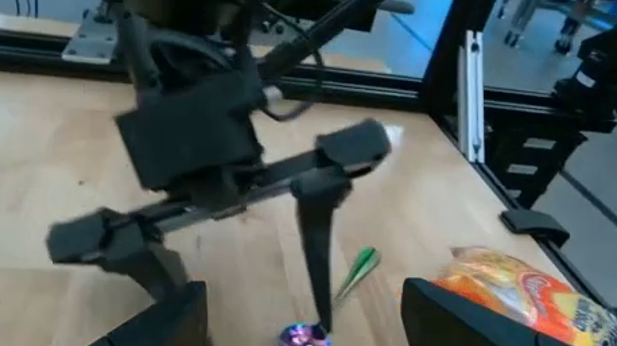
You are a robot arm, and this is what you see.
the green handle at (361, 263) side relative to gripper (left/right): right
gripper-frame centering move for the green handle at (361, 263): right 6.3 centimetres, then down 8.6 centimetres
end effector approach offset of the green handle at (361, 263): 19.4 centimetres
